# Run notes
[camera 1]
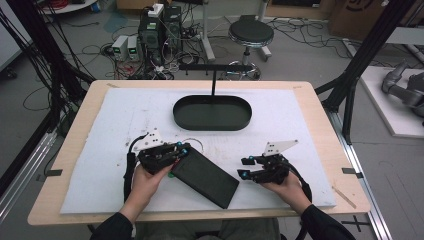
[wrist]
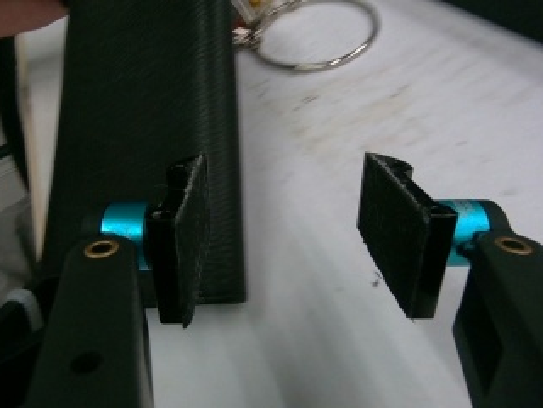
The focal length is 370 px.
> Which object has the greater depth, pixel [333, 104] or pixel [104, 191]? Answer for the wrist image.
Probably pixel [333, 104].
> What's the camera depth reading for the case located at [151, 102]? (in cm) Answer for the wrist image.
17.3 centimeters.
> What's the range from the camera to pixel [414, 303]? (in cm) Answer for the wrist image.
It's about 8.1 centimeters away.
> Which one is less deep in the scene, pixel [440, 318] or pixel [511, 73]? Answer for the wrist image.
That's pixel [440, 318].
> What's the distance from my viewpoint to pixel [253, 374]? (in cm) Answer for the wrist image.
About 13.1 centimeters.
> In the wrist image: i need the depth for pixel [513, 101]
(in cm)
Looks like 18.3 centimeters.
